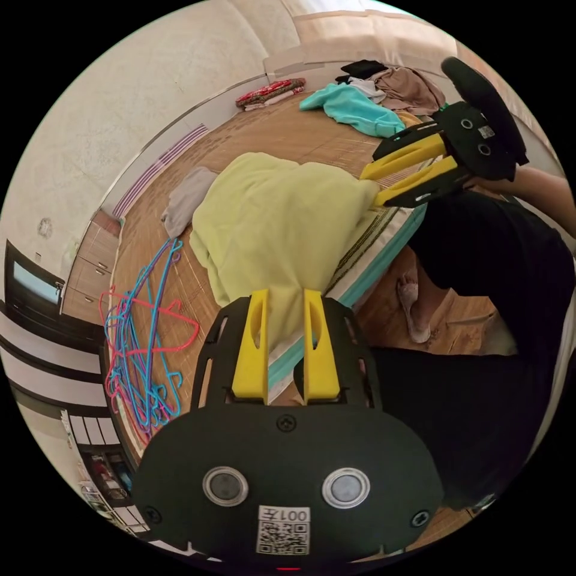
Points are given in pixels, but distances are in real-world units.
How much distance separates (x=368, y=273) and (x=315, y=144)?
0.419 meters

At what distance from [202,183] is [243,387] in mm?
561

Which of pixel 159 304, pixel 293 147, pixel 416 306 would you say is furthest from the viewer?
pixel 416 306

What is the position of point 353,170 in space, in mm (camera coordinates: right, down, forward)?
(126, -246, 276)

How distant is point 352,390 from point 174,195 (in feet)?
2.441

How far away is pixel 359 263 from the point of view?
0.711 ft

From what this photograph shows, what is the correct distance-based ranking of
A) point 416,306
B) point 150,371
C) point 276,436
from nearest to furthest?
1. point 276,436
2. point 150,371
3. point 416,306

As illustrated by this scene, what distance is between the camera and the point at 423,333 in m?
0.559

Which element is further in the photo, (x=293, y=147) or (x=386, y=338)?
(x=386, y=338)

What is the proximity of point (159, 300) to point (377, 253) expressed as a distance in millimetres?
425

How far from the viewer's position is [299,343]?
218mm

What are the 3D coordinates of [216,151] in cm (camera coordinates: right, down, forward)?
(-39.2, -74.3, 65.5)

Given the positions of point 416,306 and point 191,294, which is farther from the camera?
point 416,306

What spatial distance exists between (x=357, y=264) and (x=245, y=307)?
171 millimetres

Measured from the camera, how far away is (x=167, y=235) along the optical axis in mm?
458

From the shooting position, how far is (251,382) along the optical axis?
0.212 feet

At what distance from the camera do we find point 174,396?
0.792 ft

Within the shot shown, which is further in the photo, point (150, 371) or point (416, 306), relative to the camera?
point (416, 306)

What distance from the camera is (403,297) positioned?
63.6 centimetres

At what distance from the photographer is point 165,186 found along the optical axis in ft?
2.590

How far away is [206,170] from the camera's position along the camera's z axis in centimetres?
48.7

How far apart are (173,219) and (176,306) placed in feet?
0.933

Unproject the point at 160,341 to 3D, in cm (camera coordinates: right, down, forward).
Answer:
(-28.8, 10.8, 29.7)
